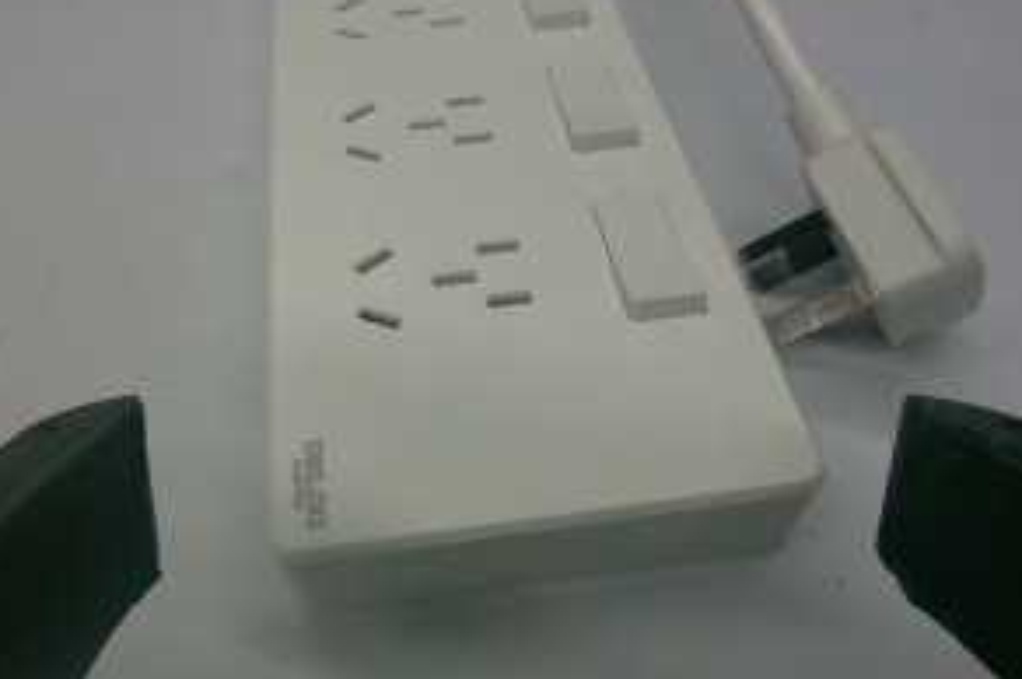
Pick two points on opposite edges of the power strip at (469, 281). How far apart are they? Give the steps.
Real size ≈ 8.5 cm
Edges: (274, 281), (740, 281)
Size in pixels = 740 − 274 = 466 px
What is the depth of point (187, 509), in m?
0.14
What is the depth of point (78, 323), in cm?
17.0
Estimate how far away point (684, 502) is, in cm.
11.5
